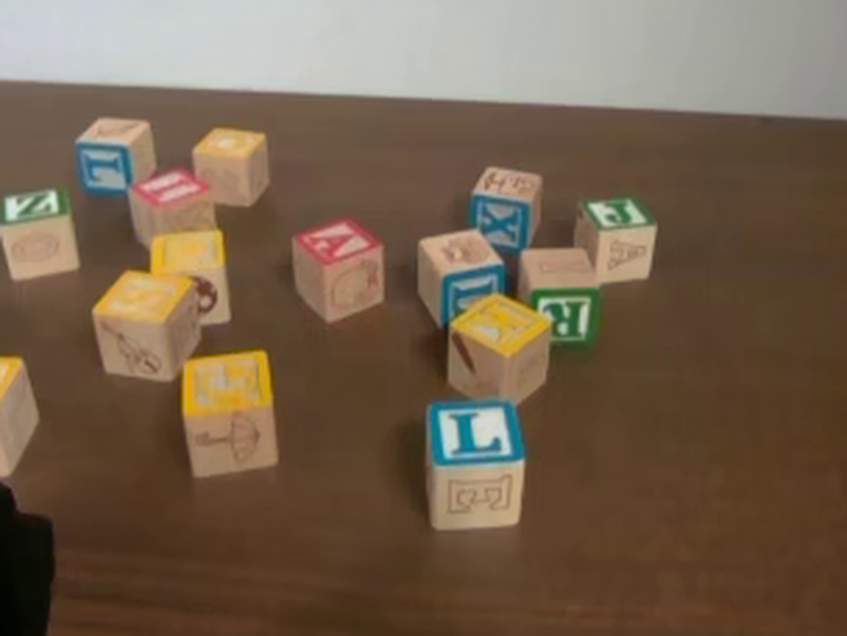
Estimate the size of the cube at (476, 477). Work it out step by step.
Actual span ≈ 4.2 cm
Edges: (476, 403), (476, 528)
Span in pixels = 528 − 403 = 125 px
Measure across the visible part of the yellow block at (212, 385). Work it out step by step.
Actual span ≈ 3.0 cm
Edges: (182, 389), (268, 378)
Span in pixels = √((268 − 182)² + (389 − 378)²) = 87 px
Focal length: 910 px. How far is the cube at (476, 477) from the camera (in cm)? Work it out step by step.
Depth = focal length × actual span / span in pixels = 910 × 4.2 / 125 = 30.6 cm
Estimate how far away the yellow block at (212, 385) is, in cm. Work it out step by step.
Depth = focal length × actual span / span in pixels = 910 × 3.0 / 87 = 31.4 cm
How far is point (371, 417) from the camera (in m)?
0.358
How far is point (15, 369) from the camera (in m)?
0.327
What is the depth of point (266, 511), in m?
0.314
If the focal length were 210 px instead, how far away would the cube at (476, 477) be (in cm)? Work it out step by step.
Depth = focal length × actual span / span in pixels = 210 × 4.2 / 125 = 7.1 cm
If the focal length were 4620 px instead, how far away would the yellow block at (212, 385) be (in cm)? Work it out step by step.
Depth = focal length × actual span / span in pixels = 4620 × 3.0 / 87 = 159.3 cm
